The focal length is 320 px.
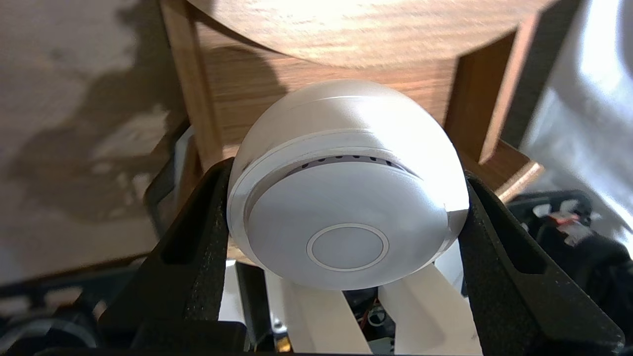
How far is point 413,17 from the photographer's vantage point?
0.680 ft

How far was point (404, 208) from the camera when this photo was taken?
0.322 ft

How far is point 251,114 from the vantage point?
30.4 cm

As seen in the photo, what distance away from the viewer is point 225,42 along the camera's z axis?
0.266m

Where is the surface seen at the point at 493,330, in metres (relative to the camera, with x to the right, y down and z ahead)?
(0.048, 0.040, 0.087)

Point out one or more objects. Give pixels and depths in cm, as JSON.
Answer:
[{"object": "open drawer", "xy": [237, 88], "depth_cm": 28.9}, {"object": "white dome", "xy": [345, 198], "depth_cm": 9.6}]

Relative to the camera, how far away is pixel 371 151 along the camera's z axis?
0.298 feet

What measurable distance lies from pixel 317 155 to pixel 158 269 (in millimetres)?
50

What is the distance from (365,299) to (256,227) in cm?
40.3

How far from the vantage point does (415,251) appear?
0.111 meters

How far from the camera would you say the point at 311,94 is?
4.17 inches

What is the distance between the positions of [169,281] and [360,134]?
61 millimetres

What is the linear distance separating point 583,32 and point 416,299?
501 mm

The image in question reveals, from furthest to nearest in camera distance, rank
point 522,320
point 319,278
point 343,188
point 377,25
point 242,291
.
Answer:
point 242,291 > point 377,25 > point 319,278 > point 343,188 > point 522,320

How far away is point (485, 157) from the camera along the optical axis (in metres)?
0.319

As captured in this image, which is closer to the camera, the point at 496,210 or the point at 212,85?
the point at 496,210

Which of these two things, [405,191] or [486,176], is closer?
[405,191]

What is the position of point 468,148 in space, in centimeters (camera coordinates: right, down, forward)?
(15.8, -3.5, 33.5)
